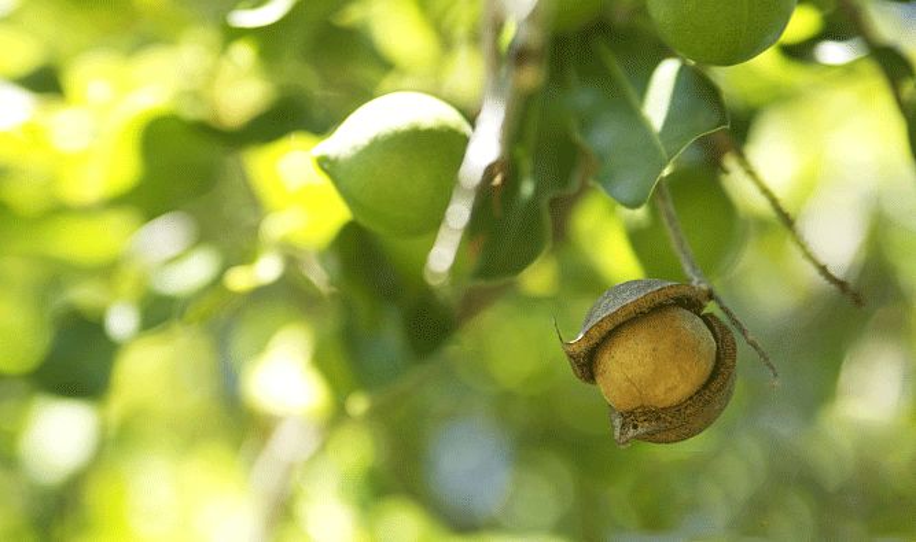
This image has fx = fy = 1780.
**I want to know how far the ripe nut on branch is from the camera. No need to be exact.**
33 cm

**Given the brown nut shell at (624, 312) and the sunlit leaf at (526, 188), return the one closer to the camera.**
The brown nut shell

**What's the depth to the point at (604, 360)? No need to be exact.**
34 cm

